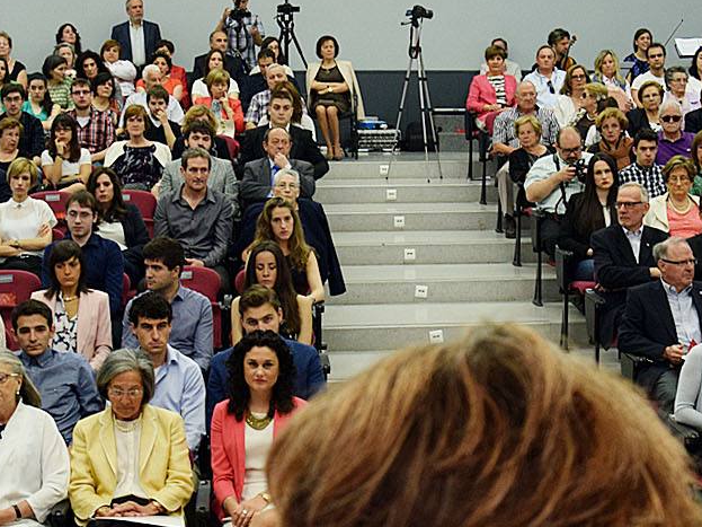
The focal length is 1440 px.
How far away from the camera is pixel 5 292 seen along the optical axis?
259 inches

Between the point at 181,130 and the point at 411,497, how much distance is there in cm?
884

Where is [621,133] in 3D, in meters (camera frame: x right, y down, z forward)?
(1.62, -0.77, 8.62)

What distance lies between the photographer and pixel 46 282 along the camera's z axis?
6.54m

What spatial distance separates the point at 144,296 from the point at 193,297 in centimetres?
84

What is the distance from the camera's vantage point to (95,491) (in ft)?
15.4

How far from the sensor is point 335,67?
38.4 feet

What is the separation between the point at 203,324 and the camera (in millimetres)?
6411

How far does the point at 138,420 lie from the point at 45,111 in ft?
21.1

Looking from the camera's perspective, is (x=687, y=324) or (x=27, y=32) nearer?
(x=687, y=324)

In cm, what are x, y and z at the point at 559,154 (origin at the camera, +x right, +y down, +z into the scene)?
(128, -67, 887)

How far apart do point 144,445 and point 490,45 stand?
337 inches

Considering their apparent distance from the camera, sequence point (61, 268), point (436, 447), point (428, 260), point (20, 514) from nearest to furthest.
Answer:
point (436, 447) < point (20, 514) < point (61, 268) < point (428, 260)

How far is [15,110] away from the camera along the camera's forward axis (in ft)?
32.5

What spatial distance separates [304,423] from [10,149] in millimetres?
8451

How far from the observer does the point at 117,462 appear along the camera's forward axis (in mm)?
4692

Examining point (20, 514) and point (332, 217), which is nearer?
point (20, 514)

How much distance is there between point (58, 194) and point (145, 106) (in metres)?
2.21

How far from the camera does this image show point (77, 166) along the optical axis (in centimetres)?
923

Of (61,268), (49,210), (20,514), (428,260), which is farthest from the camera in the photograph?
(428,260)

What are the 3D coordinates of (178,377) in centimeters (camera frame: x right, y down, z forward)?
(-66, 44, 553)

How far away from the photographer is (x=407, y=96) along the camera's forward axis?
43.8 ft

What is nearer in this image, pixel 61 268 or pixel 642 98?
pixel 61 268
